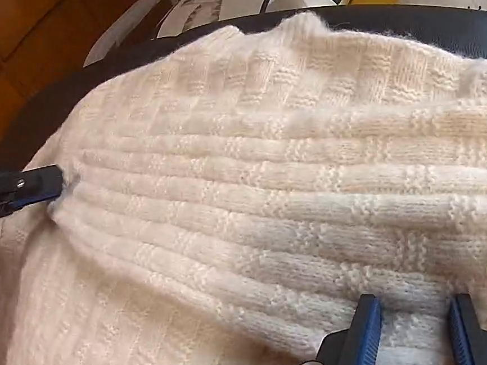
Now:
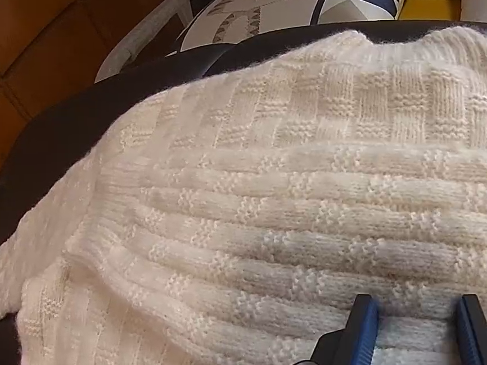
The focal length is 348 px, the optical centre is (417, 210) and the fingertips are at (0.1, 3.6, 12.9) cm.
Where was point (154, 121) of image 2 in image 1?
[101, 101]
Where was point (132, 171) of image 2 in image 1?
[88, 144]
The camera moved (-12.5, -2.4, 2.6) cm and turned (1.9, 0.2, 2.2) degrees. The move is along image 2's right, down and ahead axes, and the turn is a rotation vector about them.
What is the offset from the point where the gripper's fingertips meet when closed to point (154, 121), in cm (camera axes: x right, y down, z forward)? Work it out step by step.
In image 1: (101, 101)
Lens distortion: too large to triangulate
Depth by eye ~ 20.1 cm
Right of the camera ~ -19.8 cm
Down from the camera ~ -6.7 cm
From the fingertips = (right, down, depth) - fingertips = (-19.8, -6.7, 20.1) - (0.1, 3.6, 12.9) = (-19.9, -10.3, 7.2) cm
Would closing now pinch that exact spot? no
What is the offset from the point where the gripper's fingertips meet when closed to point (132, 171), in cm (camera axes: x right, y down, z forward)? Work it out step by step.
In image 1: (88, 144)
Lens distortion: too large to triangulate
Depth by eye ~ 16.8 cm
Right of the camera ~ -18.4 cm
Down from the camera ~ -2.5 cm
From the fingertips = (right, down, depth) - fingertips = (-18.4, -2.5, 16.8) - (0.1, 3.6, 12.9) = (-18.5, -6.1, 3.9) cm
Would closing now pinch that exact spot? no
